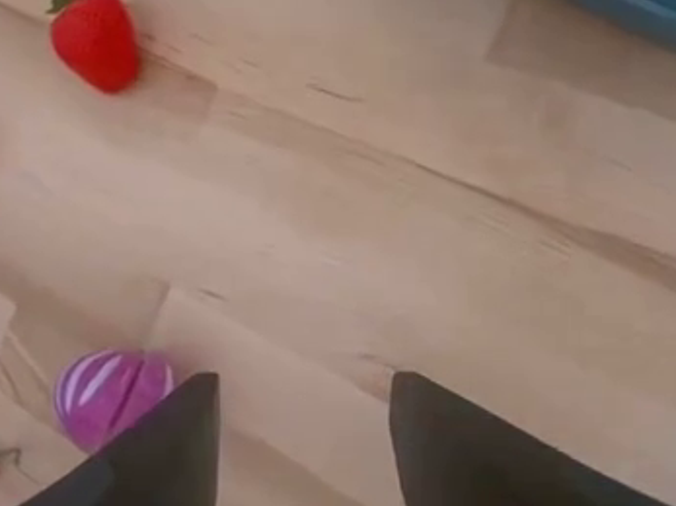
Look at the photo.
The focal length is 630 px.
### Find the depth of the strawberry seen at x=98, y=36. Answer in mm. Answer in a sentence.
As far as I can tell, the strawberry seen at x=98, y=36 is 273 millimeters from the camera.

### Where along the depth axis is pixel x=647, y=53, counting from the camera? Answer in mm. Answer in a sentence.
Pixel x=647, y=53 has a depth from the camera of 243 millimeters.

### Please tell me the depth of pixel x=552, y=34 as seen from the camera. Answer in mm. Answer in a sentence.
Pixel x=552, y=34 lies at roughly 252 millimeters from the camera.

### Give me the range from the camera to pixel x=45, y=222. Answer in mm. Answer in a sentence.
Relative to the camera, pixel x=45, y=222 sits at a depth of 304 millimeters.

